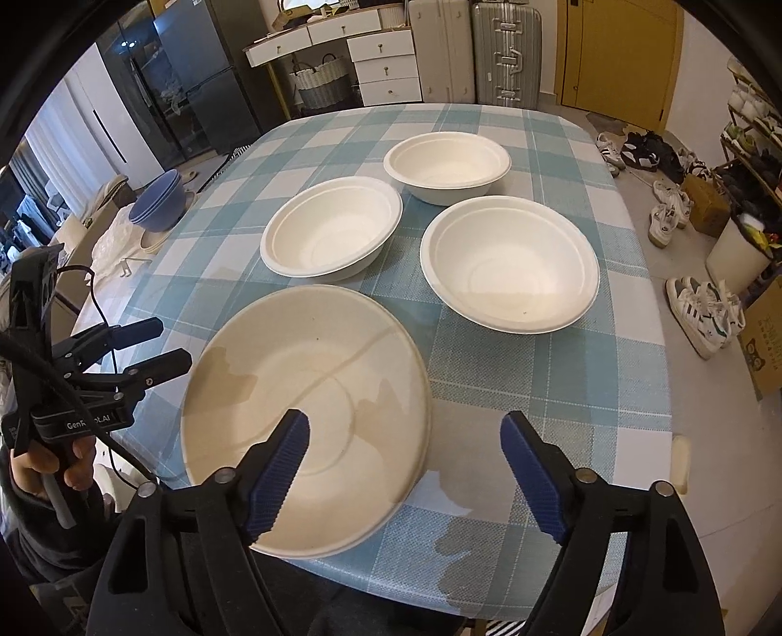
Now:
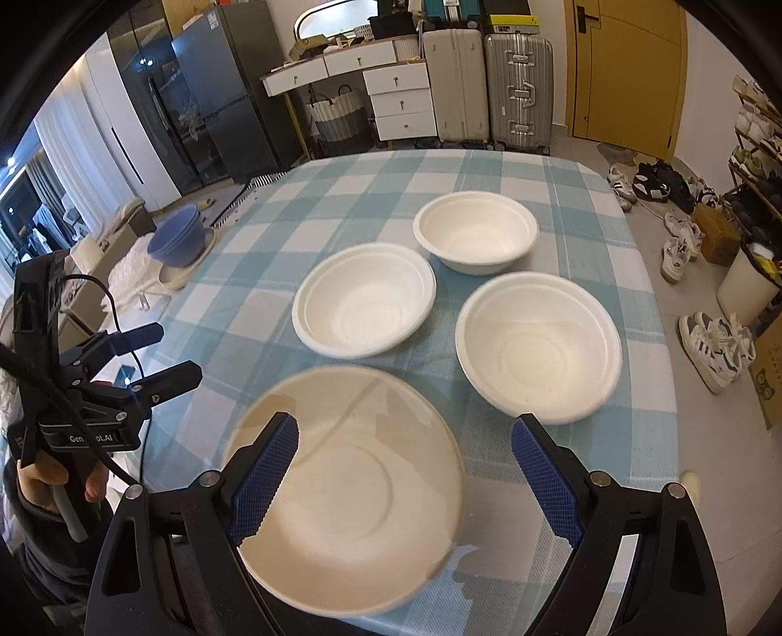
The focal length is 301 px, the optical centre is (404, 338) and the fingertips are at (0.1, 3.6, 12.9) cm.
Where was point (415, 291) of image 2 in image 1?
[383, 215]
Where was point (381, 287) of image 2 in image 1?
[350, 217]
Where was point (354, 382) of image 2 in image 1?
[316, 302]
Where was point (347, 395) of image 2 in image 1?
[308, 316]
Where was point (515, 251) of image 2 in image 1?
[485, 178]
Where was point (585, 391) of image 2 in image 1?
[562, 306]
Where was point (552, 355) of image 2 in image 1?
[525, 274]
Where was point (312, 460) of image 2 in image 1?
[273, 388]
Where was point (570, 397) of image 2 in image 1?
[545, 312]
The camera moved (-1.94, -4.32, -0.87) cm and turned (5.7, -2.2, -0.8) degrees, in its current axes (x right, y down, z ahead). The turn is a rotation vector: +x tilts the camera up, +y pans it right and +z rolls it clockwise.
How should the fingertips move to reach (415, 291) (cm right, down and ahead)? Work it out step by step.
Same point in image 1: (383, 215)
Lens distortion: too large to triangulate
Depth ~ 30.2 cm
Right of the camera = (x - centre x) * depth / focal length = (415 - 404) * 30.2 / 301 = 1.1 cm
Down from the camera = (y - centre y) * depth / focal length = (291 - 338) * 30.2 / 301 = -4.7 cm
From the fingertips = (right, down, depth) - fingertips = (1.1, -4.7, 30.2) - (0.1, 3.6, 12.9) = (1.0, -8.3, 17.3) cm
If I closed now, would that point be between the fingertips? no
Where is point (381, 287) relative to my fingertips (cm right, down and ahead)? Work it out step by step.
Same point in image 1: (350, 217)
Lens distortion: too large to triangulate
Depth ~ 33.3 cm
Right of the camera = (x - centre x) * depth / focal length = (381 - 404) * 33.3 / 301 = -2.5 cm
Down from the camera = (y - centre y) * depth / focal length = (287 - 338) * 33.3 / 301 = -5.6 cm
From the fingertips = (right, down, depth) - fingertips = (-2.5, -5.6, 33.3) - (0.1, 3.6, 12.9) = (-2.6, -9.2, 20.4) cm
If I closed now, would that point be between the fingertips? no
